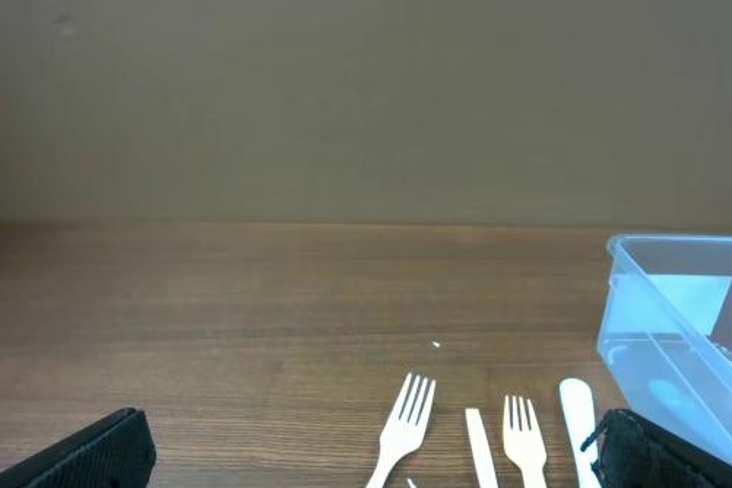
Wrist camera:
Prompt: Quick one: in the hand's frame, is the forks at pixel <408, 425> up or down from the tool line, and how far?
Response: 0.169 metres down.

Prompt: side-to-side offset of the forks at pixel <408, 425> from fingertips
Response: 0.020 metres right.

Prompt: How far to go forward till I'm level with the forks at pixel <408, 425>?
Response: About 0.171 metres.

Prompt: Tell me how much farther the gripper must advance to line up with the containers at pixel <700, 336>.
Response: About 0.145 metres.

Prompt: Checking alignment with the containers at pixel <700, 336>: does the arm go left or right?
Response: Right.

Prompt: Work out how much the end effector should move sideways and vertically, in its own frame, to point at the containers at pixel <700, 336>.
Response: 0.178 metres right, then 0.078 metres down.

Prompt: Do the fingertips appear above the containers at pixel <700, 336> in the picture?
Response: No.

